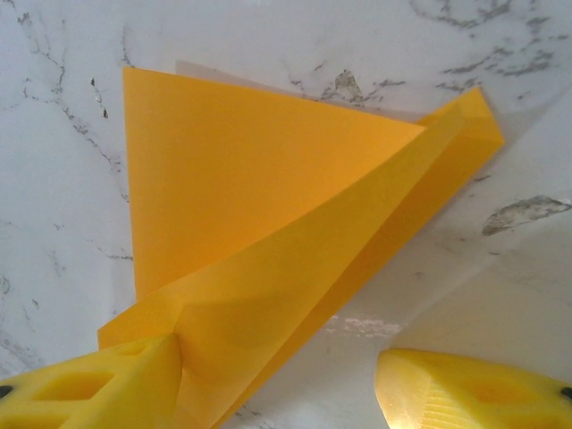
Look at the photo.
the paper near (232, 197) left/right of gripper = Left
